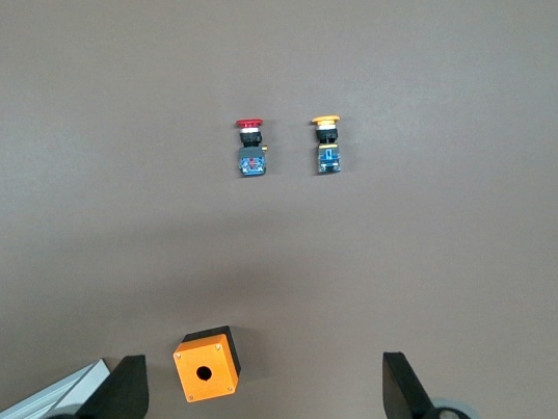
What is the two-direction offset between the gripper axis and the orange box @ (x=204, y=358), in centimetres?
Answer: 10.9 left; 18.8 down
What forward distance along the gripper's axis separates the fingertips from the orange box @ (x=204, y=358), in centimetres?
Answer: 38.4
